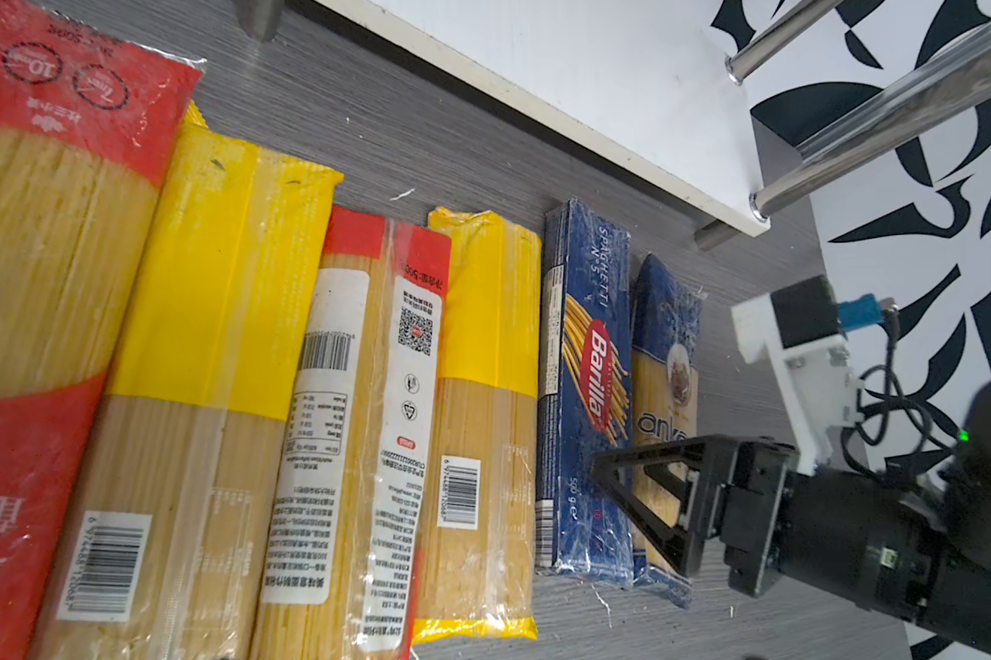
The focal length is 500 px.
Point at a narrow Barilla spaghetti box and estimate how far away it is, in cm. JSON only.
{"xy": [585, 545], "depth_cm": 32.2}
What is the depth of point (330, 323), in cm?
26.6
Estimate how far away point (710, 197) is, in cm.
45.9
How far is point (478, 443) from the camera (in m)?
0.303
